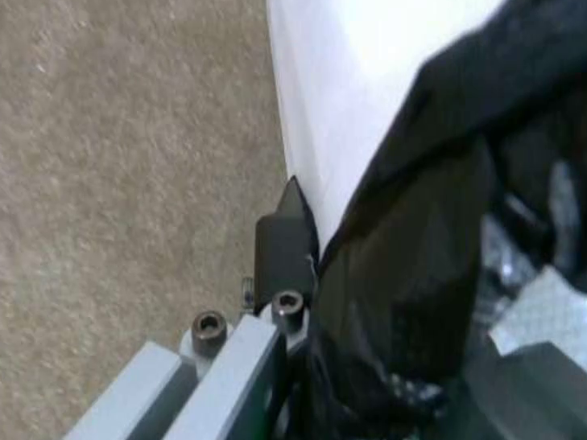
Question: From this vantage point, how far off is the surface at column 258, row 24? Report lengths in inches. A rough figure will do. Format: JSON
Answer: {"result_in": 13}

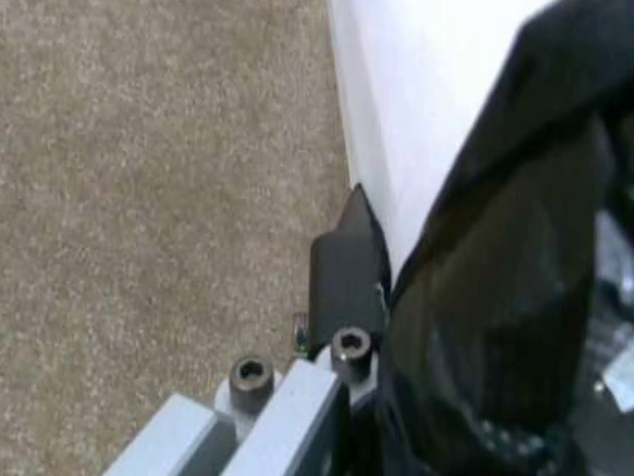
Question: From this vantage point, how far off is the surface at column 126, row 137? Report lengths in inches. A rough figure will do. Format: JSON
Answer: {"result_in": 12}

